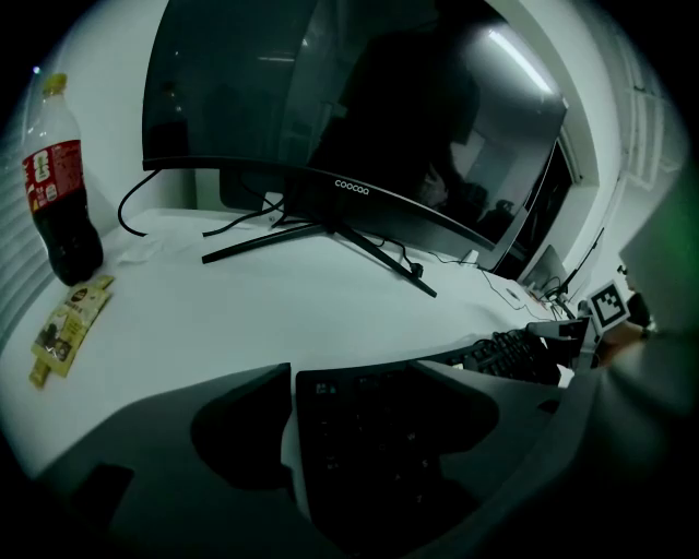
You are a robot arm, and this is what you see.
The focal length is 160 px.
Find the difference in distance from the camera, the spot at pixel (310,248) versus the spot at pixel (439,185). Use mm.

65

Which one is more distant from the lens: the spot at pixel (400,311) or the spot at pixel (380,333)?

spot at pixel (400,311)

Looking at this photo, is the spot at pixel (206,308) or the spot at pixel (409,343) farther from where the picture was taken?

spot at pixel (409,343)

